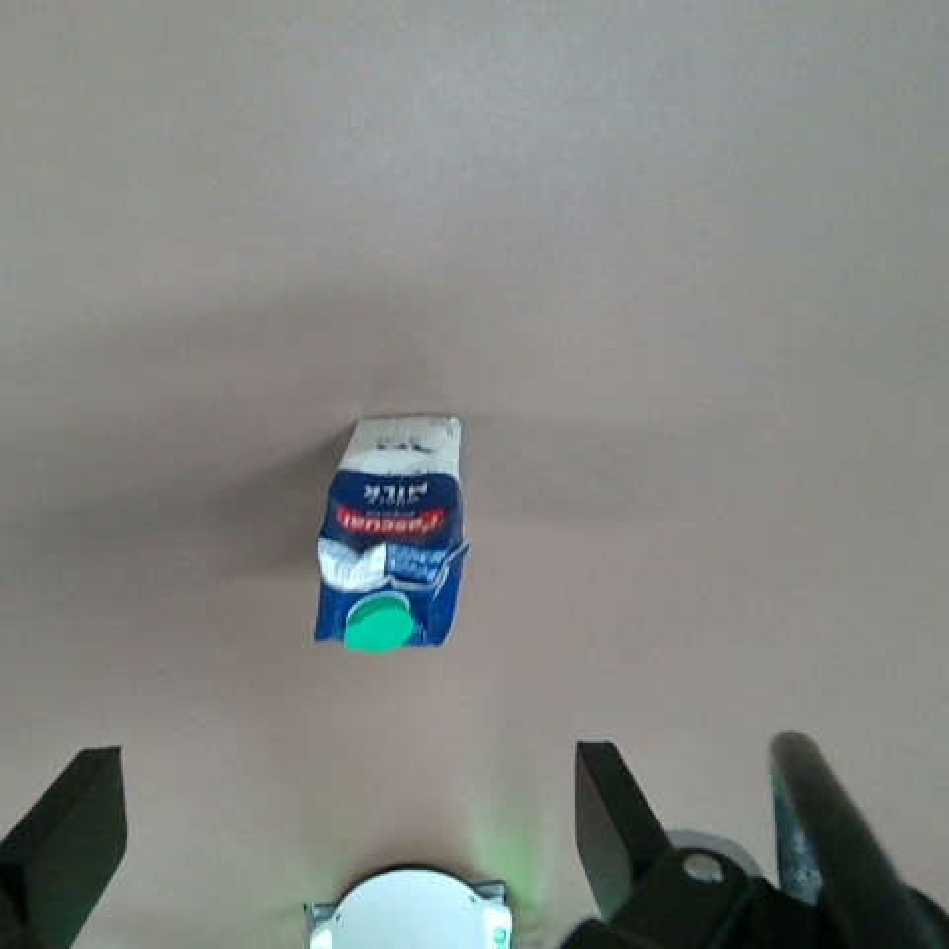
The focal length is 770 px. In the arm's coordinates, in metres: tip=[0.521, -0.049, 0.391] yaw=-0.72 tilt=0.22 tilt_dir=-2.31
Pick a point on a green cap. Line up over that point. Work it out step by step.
Green cap: at (380, 623)
Spot straight below the gripper: (379, 379)
Gap right in the image: about 0.002 m
Gap up in the image: about -0.084 m
Image right, in the arm's axes = (cos(yaw), sin(yaw)) = (cos(-0.72), sin(-0.72)) = (0.752, -0.659)
Image up, in the arm's axes = (-sin(yaw), cos(yaw)) = (0.659, 0.752)
Move = gap right * image right + gap up * image up = 0.002 * (0.752, -0.659) + (-0.084) * (0.659, 0.752) = (-0.054, -0.064) m
Goal = tip + move = (0.521, -0.049) + (-0.054, -0.064) = (0.467, -0.113) m
Distance to move = sqrt((-0.054)^2 + (-0.064)^2) = 0.084 m
Lined up before moving (within 0.02 m)? 0.084 >= 0.02, so no
